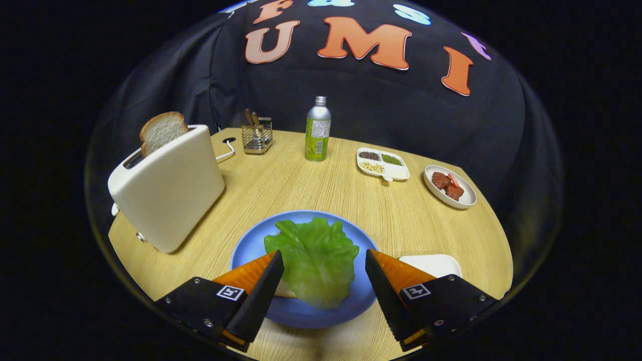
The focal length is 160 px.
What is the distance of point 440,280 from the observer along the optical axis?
0.06 metres

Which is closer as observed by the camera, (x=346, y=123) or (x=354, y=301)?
(x=354, y=301)

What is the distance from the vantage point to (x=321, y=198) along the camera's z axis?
33.5 cm

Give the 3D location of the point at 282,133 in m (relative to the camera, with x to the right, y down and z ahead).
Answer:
(-0.179, -0.262, 0.646)

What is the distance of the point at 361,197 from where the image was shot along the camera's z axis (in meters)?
0.35

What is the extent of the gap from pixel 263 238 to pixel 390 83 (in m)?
0.71

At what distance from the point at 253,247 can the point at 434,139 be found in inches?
31.06

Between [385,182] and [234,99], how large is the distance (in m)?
0.99

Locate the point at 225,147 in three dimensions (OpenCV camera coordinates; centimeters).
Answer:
(-35.7, -16.5, 50.1)

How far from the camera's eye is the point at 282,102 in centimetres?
67.1

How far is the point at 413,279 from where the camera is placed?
82mm

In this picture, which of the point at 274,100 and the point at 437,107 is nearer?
the point at 437,107

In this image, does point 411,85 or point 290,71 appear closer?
point 411,85

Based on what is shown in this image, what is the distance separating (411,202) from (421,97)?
0.52 m

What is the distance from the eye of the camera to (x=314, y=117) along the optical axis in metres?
0.37

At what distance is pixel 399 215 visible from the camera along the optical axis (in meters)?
0.32

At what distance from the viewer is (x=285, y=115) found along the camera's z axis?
28.15 inches

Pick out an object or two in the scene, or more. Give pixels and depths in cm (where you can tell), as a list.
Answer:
- desk (280,185): 35.6 cm
- blue plate (246,251): 18.7 cm
- wire holder (257,138)
- bottle (317,131): 39.5 cm
- divided dish (383,164): 46.3 cm
- leafy greens (313,261)
